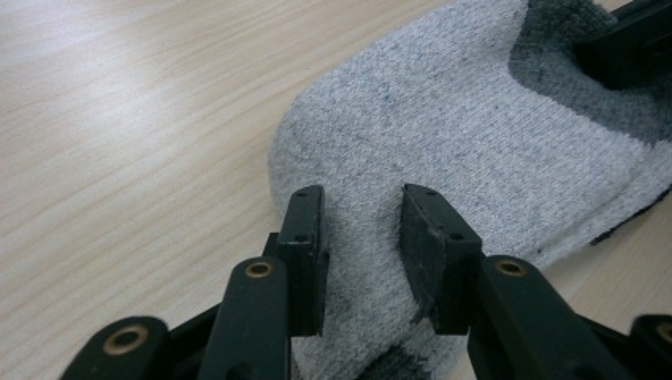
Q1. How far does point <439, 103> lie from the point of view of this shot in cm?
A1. 11.2 centimeters.

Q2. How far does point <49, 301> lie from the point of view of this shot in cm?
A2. 13.7 centimeters.

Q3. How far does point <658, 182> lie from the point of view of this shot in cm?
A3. 13.4 centimeters.

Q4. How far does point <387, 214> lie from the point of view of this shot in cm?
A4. 9.8 centimeters.

